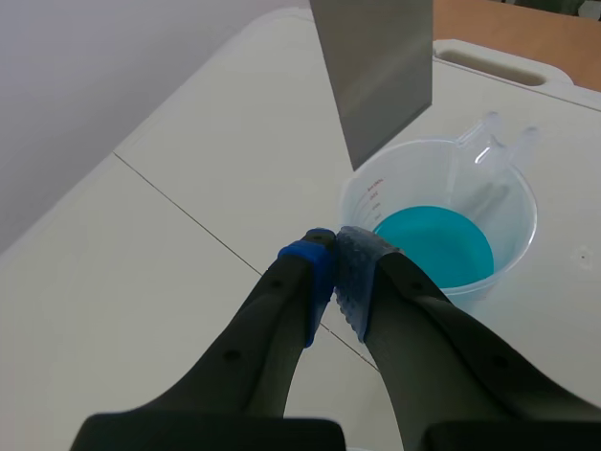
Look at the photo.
Distance of the surface at [322, 212] relative to the surface at [38, 150]?
Answer: Approx. 39.7 centimetres.
Tell me the distance from the viewpoint to the surface at [27, 114].
Answer: Approx. 44.7 centimetres.
what is distance of the surface at [322, 212] to the camera
Answer: Approx. 30.3 centimetres.
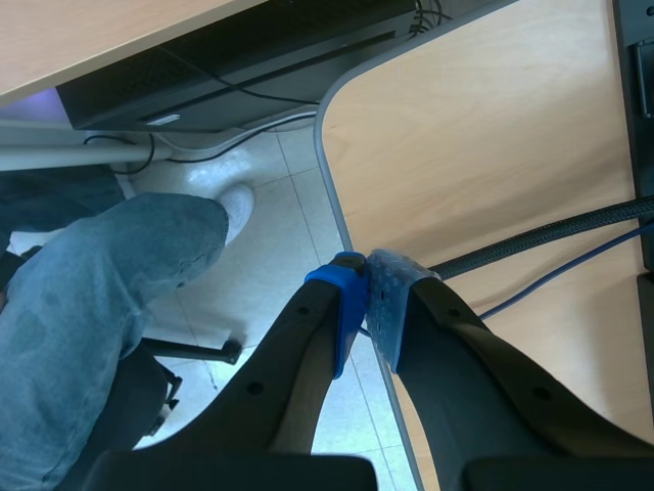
Distance of the surface at [566, 182] relative to the surface at [275, 63]?
Answer: Approx. 38.1 centimetres.
Tell me the distance from the viewpoint to the surface at [238, 94].
Answer: Approx. 64.5 centimetres.
what is distance of the surface at [260, 399] to the camera
Answer: Approx. 6.6 centimetres.
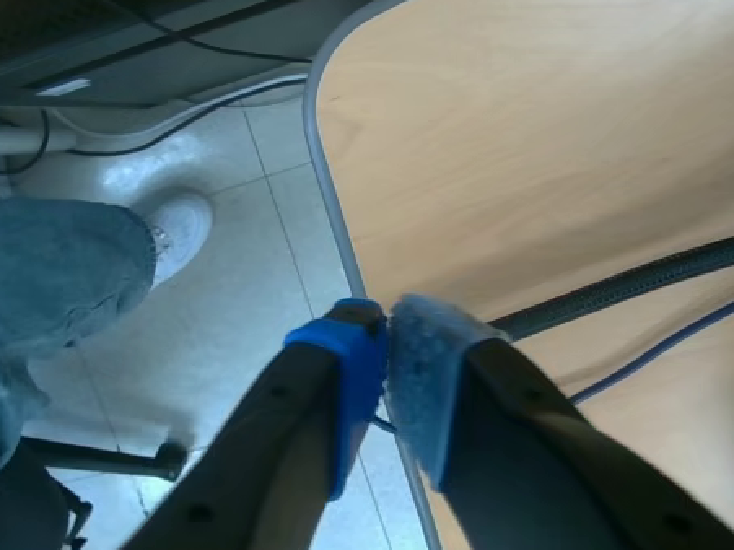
Distance of the surface at [129, 353] relative to the surface at [270, 196]?
Answer: Approx. 41.1 centimetres.
Tell me the distance from the viewpoint to the surface at [331, 165].
Answer: Approx. 34.6 centimetres.
what is distance of the surface at [270, 196] to the camera
Answer: Approx. 111.2 centimetres.
